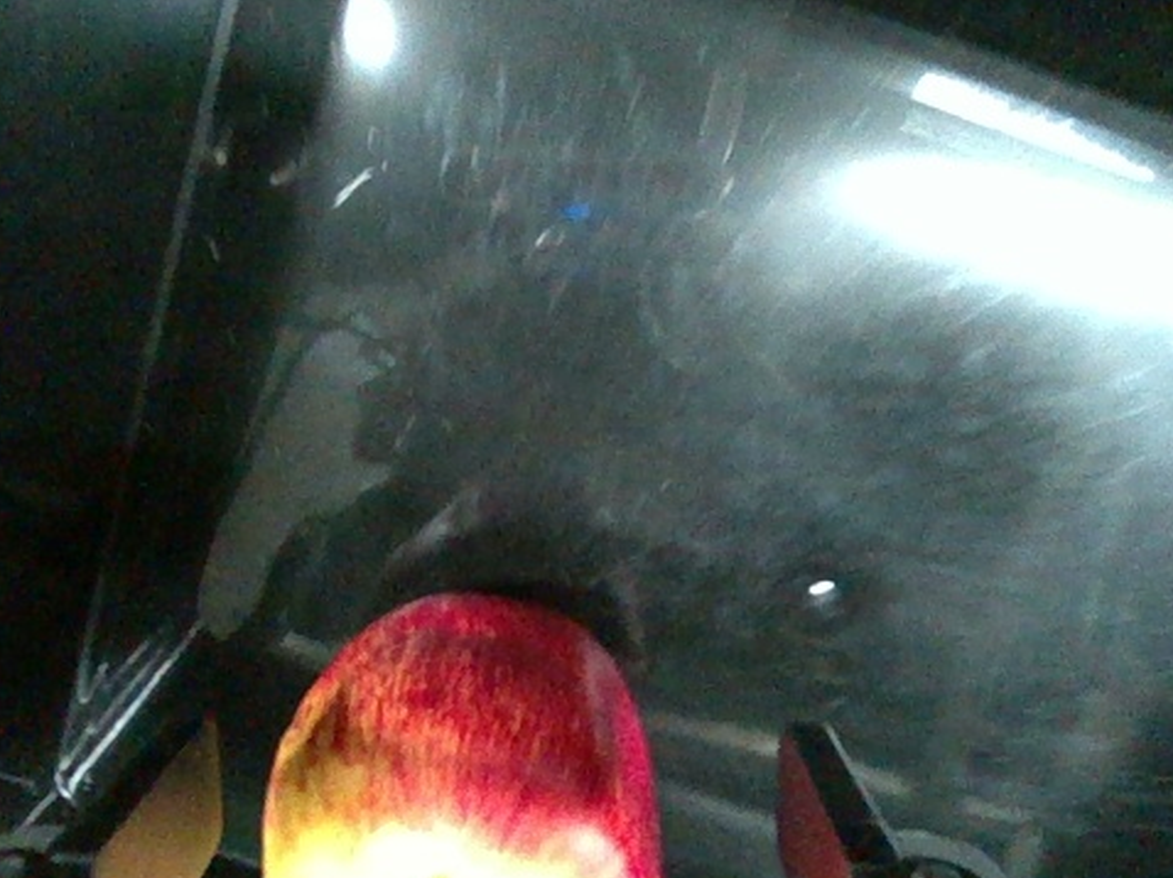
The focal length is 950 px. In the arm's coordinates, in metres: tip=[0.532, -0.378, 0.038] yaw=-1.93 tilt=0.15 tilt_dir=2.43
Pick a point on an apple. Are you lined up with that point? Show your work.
Apple: at (460, 832)
Where the gripper would land: (497, 774)
Offset right in the image ≈ -0.002 m
Offset up in the image ≈ 0.006 m, ignoring height (the point only appears below the landing spot because of the viewpoint)
Image right, in the arm's axes = (cos(yaw), sin(yaw)) = (cos(-1.93), sin(-1.93)) = (-0.352, -0.936)
Image up, in the arm's axes = (-sin(yaw), cos(yaw)) = (0.936, -0.352)
Move = offset right × image right + offset up × image up = -0.002 × (-0.352, -0.936) + 0.006 × (0.936, -0.352) = (0.006, 0.000) m
New position = tip + move = (0.532, -0.378) + (0.006, 0.000) = (0.538, -0.378) m
Distance to move = √(0.006² + 0.000²) = 0.006 m
Lined up (within 0.02 m)? 0.006 < 0.02, so yes
